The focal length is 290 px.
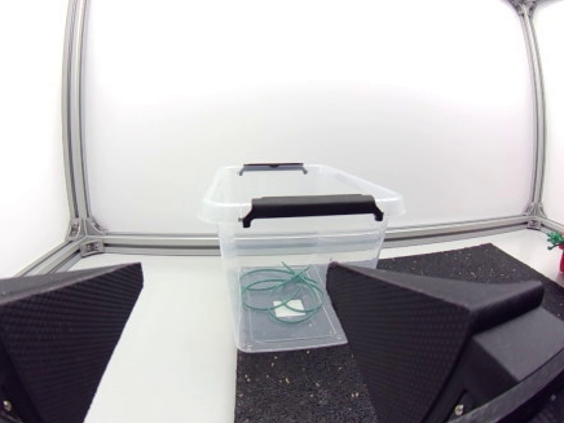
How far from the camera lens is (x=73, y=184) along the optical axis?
1.717ft

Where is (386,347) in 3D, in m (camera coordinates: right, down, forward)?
(0.029, 0.036, 0.069)

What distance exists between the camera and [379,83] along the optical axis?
1.961 feet

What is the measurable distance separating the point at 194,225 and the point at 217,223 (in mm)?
420

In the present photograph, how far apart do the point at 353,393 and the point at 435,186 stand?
590mm

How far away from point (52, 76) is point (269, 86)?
0.470m

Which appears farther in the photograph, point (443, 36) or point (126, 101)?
point (443, 36)

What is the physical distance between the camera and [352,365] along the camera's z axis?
0.282m

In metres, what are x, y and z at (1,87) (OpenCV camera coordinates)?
(-0.442, -0.197, 0.274)

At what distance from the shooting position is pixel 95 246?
1.795ft

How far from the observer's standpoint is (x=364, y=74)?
0.588 metres

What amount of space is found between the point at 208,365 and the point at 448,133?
0.722 meters

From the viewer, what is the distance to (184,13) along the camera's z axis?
502 millimetres

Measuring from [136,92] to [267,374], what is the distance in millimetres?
583

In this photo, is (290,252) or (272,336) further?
(272,336)

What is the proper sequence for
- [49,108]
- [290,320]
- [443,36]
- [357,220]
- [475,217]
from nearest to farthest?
[357,220], [290,320], [49,108], [443,36], [475,217]

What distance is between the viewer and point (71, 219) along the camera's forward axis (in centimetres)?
53.5

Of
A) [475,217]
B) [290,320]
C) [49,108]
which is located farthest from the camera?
[475,217]

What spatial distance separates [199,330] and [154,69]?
0.521 meters

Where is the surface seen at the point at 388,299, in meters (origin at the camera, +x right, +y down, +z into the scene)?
(0.028, 0.022, 0.069)

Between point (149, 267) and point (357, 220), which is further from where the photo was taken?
point (149, 267)

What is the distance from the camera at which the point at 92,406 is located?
0.193 m

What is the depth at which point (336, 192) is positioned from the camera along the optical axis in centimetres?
41.7
